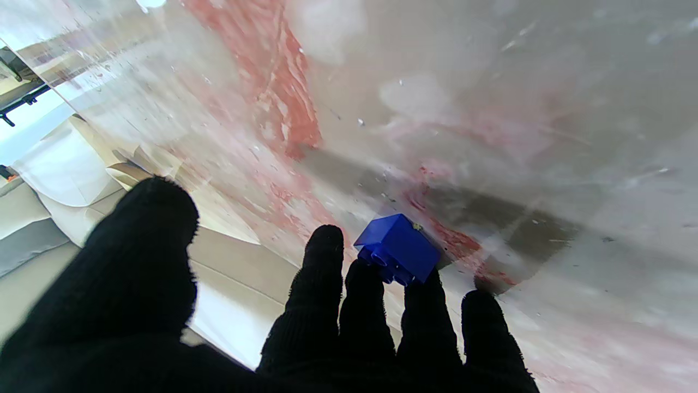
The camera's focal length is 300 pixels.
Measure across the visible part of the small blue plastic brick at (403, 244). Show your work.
True size ≈ 2.8 cm
Opposite edges: (382, 268), (419, 228)
Apparent size = √((419 - 382)² + (268 - 228)²) = 54 px
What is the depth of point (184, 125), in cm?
24.7
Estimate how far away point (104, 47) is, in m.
0.224
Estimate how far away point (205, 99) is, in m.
0.186
